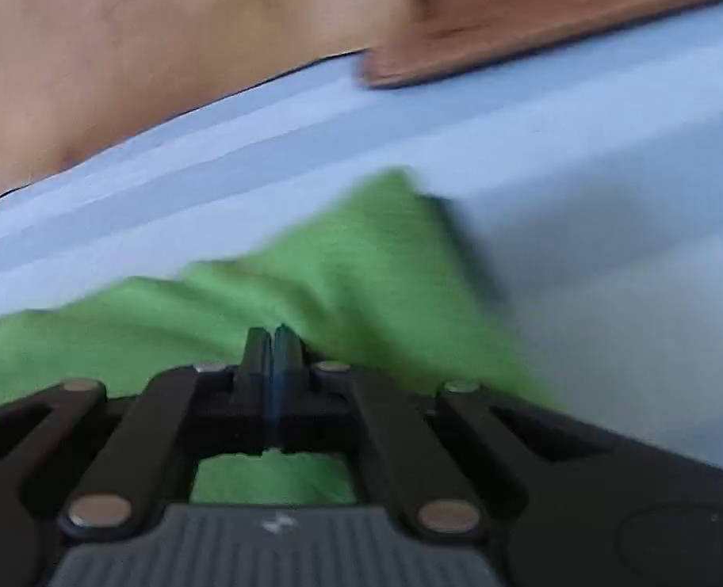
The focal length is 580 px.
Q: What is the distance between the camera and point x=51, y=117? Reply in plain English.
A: About 43.7 centimetres from the camera.
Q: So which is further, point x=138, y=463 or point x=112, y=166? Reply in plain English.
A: Point x=112, y=166 is further away.
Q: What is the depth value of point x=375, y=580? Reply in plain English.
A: It's 5.2 centimetres away.
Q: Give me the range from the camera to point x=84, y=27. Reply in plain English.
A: I'd say 38.2 centimetres.
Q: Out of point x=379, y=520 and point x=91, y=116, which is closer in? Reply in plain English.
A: Point x=379, y=520 is closer.
